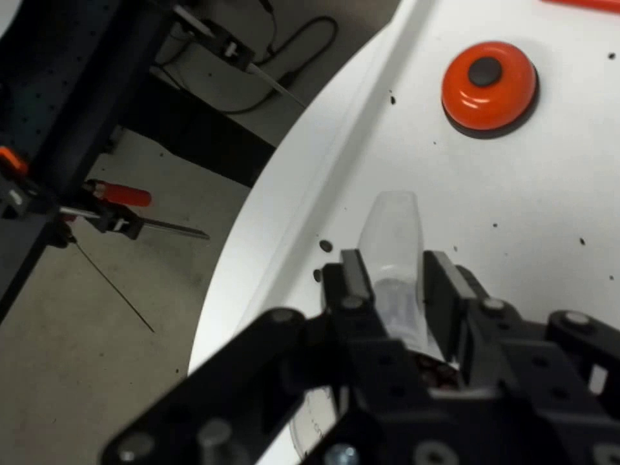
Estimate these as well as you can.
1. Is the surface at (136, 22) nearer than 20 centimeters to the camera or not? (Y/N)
N
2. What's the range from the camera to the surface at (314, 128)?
approx. 44.3 centimeters
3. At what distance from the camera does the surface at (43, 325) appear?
approx. 167.8 centimeters
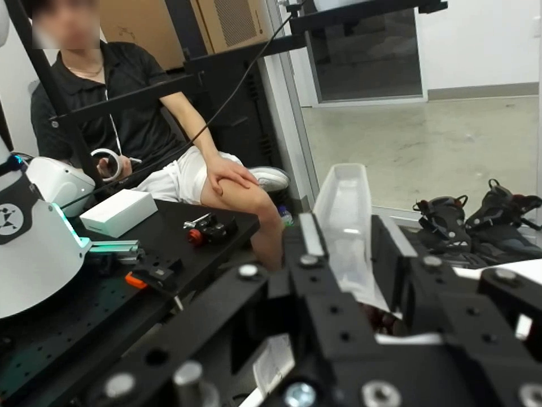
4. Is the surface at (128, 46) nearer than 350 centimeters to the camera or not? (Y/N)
Y
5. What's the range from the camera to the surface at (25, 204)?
approx. 51.4 centimeters
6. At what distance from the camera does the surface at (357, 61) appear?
approx. 393.9 centimeters
